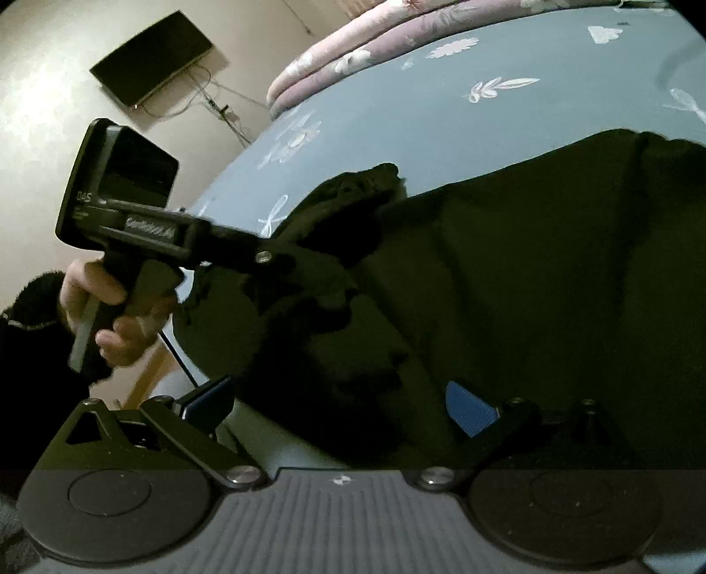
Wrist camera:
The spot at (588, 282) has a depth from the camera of 15 centimetres.
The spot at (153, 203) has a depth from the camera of 22 centimetres.
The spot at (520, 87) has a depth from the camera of 32 centimetres.
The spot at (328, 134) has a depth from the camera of 64 centimetres.
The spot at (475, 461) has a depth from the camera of 6 centimetres.
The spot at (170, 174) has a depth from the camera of 23 centimetres.
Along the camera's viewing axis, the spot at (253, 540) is 4 centimetres out.
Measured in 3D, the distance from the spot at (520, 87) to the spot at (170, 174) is 42 centimetres.
